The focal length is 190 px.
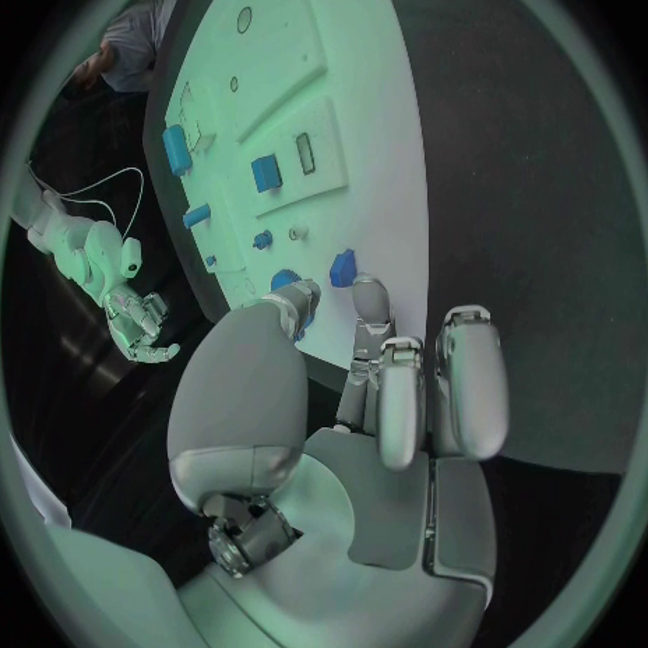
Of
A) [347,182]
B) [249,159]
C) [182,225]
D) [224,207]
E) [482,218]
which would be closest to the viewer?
[482,218]

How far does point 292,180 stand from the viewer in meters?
0.134

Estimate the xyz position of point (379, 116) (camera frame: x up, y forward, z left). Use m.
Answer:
(0.099, 0.084, -0.032)

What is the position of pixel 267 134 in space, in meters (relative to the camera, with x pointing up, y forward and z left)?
(0.125, 0.123, 0.048)

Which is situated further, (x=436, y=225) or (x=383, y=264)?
(x=383, y=264)

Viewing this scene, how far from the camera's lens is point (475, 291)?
0.105m

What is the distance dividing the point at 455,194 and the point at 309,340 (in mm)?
206

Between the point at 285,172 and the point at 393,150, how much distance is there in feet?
0.279

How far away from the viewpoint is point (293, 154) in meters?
0.120

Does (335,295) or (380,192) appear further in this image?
(335,295)

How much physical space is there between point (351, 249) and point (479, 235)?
94mm

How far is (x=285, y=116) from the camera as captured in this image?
112 millimetres

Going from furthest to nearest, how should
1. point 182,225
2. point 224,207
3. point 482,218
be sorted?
1. point 182,225
2. point 224,207
3. point 482,218

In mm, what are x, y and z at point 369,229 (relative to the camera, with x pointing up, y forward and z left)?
(55, 128, -33)

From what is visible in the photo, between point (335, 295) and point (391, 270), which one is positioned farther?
point (335, 295)

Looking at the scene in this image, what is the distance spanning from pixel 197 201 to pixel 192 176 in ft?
0.142

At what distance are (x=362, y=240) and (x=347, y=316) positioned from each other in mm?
67

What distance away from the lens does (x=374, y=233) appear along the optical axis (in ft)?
0.419

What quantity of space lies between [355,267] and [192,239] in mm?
385

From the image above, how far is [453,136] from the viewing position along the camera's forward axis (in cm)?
6.9

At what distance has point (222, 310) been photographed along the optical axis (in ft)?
1.360

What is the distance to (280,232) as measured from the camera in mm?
183

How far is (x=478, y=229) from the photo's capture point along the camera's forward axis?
86mm
